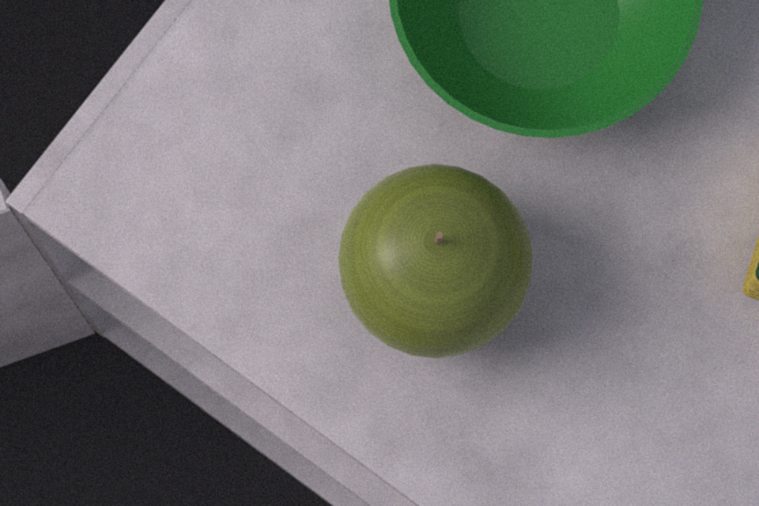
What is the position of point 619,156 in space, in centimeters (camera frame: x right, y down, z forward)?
(9.1, -3.7, 84.3)

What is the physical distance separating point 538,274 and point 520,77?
7.6cm

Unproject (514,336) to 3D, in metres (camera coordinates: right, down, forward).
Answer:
(0.050, 0.031, 0.828)

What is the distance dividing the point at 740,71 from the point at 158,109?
0.731ft

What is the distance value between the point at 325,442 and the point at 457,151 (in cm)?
16.9

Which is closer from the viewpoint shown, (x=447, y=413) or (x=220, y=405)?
(x=447, y=413)

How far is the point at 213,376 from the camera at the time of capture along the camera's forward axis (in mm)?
956

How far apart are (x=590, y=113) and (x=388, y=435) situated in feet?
0.463

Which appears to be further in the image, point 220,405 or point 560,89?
point 220,405

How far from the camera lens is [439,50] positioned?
83.7cm

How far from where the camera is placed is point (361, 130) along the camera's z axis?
0.845 m

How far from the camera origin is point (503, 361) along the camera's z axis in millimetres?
826

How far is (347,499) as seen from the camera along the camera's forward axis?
3.531ft

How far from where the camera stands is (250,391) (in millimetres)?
955

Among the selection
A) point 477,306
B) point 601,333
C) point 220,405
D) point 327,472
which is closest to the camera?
point 477,306

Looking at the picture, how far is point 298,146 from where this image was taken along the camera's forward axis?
2.766 ft

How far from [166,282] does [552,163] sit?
0.500ft

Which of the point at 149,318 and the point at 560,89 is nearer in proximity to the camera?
the point at 560,89

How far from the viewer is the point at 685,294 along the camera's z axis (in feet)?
2.729

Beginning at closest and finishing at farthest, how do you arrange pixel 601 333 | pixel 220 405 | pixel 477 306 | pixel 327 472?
pixel 477 306 < pixel 601 333 < pixel 327 472 < pixel 220 405

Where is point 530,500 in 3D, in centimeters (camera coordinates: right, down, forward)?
(5.6, 9.1, 81.5)

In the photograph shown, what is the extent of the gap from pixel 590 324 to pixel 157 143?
0.581ft

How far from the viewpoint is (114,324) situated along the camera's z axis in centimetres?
109.4
